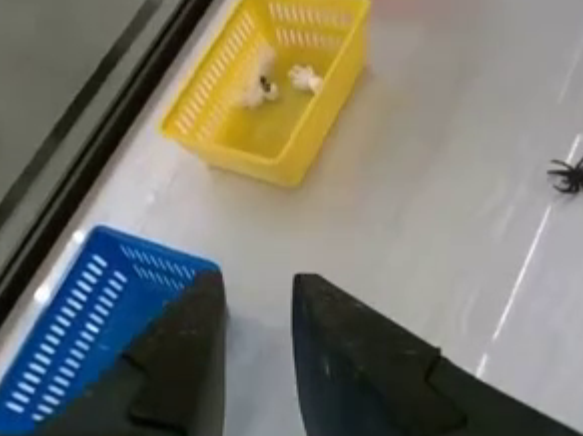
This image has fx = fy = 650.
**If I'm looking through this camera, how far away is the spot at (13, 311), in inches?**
19.9 inches

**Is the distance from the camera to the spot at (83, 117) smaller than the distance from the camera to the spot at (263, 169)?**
No

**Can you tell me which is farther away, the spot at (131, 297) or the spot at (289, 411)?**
The spot at (131, 297)

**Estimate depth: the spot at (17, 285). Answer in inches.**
20.0 inches

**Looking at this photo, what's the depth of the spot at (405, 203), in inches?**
17.8 inches

